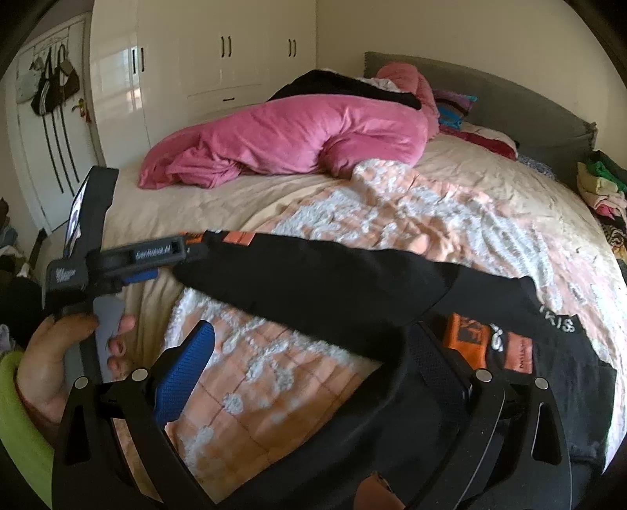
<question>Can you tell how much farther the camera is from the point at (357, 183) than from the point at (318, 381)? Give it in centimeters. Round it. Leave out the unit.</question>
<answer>28</answer>
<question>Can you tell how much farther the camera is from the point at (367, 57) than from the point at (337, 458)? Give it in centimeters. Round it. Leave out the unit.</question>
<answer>149</answer>
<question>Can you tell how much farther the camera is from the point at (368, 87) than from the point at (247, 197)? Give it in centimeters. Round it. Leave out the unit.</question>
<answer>20</answer>
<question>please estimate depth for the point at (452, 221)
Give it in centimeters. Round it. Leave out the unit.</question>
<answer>38</answer>
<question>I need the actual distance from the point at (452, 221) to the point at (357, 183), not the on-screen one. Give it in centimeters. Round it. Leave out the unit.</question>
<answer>20</answer>
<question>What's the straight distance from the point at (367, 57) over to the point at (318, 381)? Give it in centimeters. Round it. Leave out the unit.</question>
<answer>249</answer>
